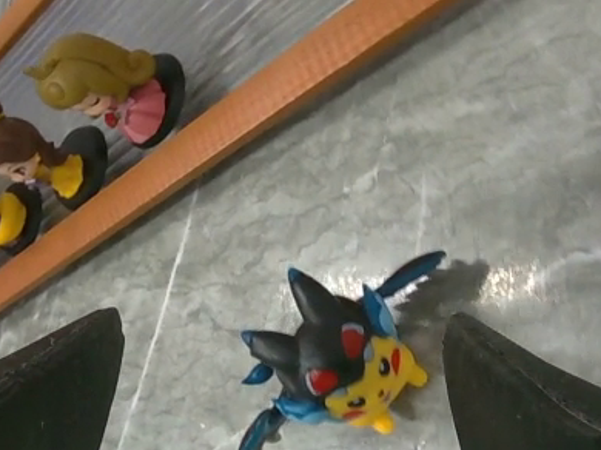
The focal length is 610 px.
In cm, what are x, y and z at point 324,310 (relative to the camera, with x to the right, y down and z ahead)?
(0.7, 2.5, 17.8)

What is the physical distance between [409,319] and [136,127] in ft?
0.499

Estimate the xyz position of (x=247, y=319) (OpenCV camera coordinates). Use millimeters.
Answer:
(-24, 42, 269)

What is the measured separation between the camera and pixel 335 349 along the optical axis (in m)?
0.173

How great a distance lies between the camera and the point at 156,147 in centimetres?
30.4

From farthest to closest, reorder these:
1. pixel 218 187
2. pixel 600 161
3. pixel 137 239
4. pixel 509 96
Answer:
pixel 137 239
pixel 218 187
pixel 509 96
pixel 600 161

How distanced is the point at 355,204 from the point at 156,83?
112mm

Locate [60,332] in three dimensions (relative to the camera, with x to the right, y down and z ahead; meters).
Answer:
(-0.049, 0.022, 0.123)

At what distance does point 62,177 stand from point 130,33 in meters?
0.094

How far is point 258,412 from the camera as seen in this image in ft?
0.850

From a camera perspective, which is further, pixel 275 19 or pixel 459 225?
pixel 275 19

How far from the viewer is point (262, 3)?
288 mm

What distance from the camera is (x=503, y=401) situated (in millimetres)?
101

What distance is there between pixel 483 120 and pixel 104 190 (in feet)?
0.614

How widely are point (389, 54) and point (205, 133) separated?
84 millimetres

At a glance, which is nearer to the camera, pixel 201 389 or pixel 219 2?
pixel 201 389

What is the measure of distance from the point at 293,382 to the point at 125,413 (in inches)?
6.66

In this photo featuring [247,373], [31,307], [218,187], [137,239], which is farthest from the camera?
[31,307]

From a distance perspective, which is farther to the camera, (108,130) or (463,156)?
(108,130)

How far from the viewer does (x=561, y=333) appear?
0.189m

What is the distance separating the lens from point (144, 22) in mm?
338

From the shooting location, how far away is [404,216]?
0.229m

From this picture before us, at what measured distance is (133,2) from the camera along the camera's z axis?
0.346m
